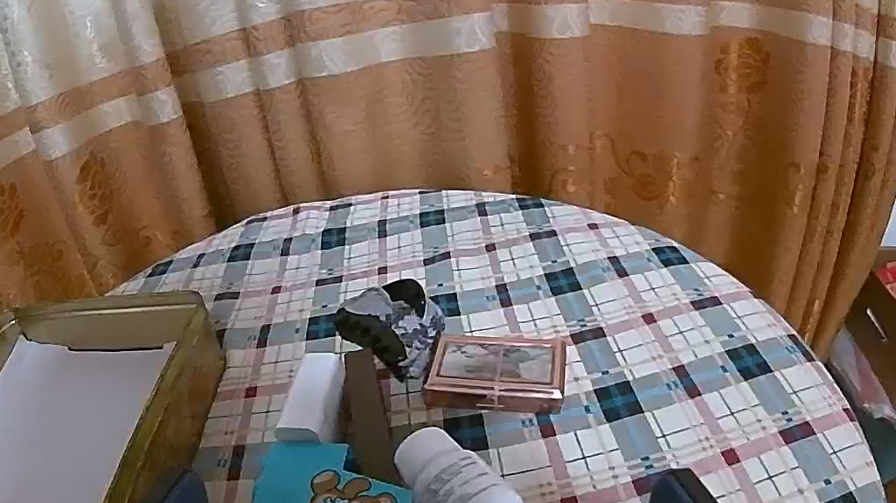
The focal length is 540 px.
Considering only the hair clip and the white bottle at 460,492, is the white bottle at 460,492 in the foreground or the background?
The foreground
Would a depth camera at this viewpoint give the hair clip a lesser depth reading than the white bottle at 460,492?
No
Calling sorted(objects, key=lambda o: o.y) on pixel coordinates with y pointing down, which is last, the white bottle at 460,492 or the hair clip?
The white bottle
